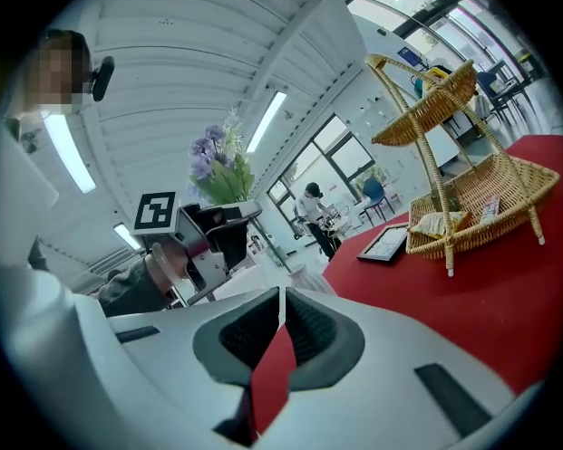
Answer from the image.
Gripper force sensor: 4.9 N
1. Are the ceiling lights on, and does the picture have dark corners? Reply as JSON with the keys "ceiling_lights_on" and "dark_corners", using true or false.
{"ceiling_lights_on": true, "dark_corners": true}
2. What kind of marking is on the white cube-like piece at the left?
A black-and-white square fiducial marker
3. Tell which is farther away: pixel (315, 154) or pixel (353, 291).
pixel (315, 154)
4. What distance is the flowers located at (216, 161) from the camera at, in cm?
~19 cm
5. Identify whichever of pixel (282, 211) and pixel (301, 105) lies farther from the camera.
pixel (282, 211)
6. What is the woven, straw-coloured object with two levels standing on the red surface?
It is a two-tier wicker basket.
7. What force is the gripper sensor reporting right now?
The gripper force sensor is reporting 4.9 N.
